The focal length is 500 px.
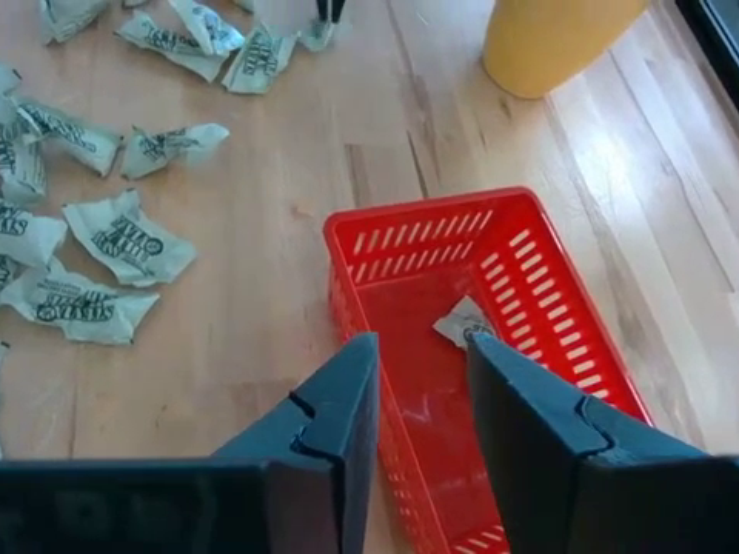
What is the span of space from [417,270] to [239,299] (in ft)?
0.297

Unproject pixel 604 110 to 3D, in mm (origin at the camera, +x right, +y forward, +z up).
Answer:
(188, 393, 134)

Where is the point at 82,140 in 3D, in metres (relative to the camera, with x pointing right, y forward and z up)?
(-0.131, 0.232, 0.062)

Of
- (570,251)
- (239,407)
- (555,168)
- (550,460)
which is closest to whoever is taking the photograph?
(550,460)

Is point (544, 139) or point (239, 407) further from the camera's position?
point (544, 139)

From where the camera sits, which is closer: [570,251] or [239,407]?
[239,407]

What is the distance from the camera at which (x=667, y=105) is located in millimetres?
425

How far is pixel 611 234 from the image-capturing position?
0.333 m

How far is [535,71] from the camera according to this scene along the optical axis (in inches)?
13.39

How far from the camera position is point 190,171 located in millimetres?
257

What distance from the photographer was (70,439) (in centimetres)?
19.2

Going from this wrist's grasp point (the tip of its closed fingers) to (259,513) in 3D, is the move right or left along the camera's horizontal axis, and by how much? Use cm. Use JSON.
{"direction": "left", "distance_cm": 2.2}

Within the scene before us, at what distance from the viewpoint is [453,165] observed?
315 millimetres

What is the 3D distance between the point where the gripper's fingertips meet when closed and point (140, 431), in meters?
0.145

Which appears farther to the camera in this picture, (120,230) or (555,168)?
(555,168)

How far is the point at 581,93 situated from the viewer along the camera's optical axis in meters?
0.393

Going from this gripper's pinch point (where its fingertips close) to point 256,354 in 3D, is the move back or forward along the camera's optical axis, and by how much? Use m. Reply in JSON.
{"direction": "forward", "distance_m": 0.118}

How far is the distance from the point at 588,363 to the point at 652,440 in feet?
0.586

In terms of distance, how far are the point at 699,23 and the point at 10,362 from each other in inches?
24.86

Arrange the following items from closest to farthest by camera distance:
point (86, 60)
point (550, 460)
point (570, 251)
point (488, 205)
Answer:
point (550, 460) < point (488, 205) < point (86, 60) < point (570, 251)

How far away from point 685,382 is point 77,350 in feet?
1.069

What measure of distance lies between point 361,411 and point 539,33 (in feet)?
1.040

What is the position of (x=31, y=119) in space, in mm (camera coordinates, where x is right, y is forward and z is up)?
(-143, 216, 67)

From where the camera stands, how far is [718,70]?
475mm

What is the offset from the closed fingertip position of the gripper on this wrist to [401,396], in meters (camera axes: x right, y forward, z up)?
(0.001, 0.129, -0.038)

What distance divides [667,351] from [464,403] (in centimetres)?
15.2

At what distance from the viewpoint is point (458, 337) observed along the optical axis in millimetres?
254
